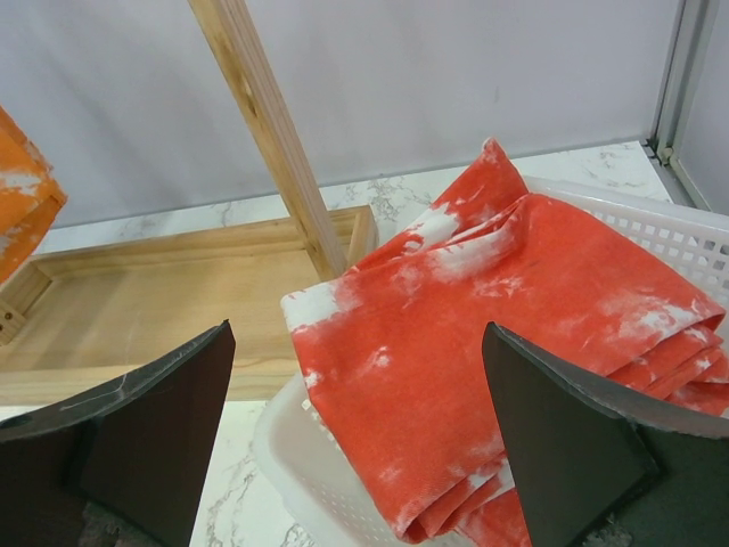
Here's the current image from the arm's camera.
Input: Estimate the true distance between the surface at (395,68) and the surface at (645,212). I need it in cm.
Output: ~38.3 centimetres
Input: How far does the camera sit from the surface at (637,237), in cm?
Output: ~37.1 centimetres
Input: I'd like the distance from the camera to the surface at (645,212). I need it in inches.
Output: ~14.1 inches
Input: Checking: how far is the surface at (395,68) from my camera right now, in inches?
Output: ~23.7 inches
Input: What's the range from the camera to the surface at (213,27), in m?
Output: ~0.285 metres
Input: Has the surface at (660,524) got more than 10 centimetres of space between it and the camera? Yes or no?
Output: no
